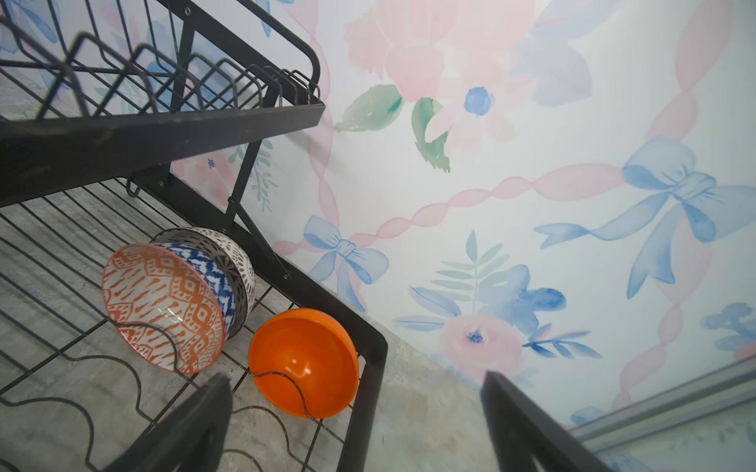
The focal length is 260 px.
Along the gripper's pointing direction, how far is the fingertip plane from the blue floral bowl at column 201, row 261? 123 mm
From the jaws, how far left or right is the blue floral bowl at column 201, row 261? 133 mm left
Estimate how far from the lens the orange bowl at column 303, row 346 is. 275 mm
side-to-side offset of the orange bowl at column 303, row 346 from fingertips 62 mm left
